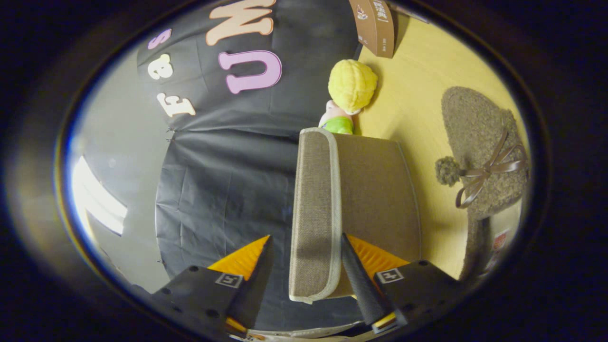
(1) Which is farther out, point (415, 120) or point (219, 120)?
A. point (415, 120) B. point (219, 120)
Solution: B. point (219, 120)
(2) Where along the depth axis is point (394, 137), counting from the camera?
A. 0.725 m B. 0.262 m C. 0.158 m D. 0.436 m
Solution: B. 0.262 m
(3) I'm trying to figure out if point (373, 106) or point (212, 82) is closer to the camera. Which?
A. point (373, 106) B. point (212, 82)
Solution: A. point (373, 106)
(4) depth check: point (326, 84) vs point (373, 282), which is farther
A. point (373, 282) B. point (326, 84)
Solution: B. point (326, 84)
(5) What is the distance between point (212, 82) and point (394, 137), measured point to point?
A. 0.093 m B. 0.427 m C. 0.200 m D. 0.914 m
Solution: D. 0.914 m
